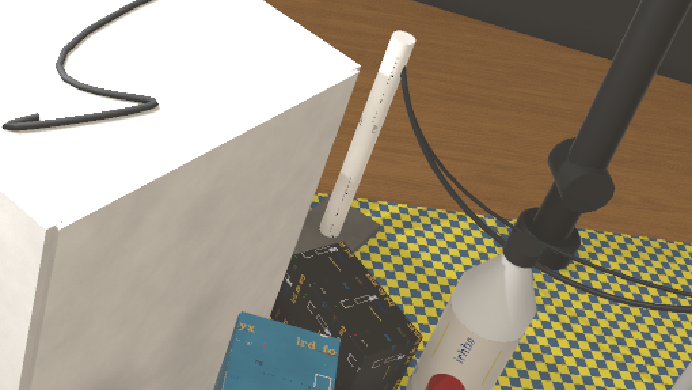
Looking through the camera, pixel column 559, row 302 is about 120 cm away.
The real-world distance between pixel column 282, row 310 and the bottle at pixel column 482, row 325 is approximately 20 cm.
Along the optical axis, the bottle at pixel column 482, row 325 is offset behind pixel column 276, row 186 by 16 cm.
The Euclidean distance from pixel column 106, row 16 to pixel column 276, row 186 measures 16 cm.
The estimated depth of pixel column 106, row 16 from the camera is 72 cm.
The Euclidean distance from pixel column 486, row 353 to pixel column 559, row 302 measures 27 cm.
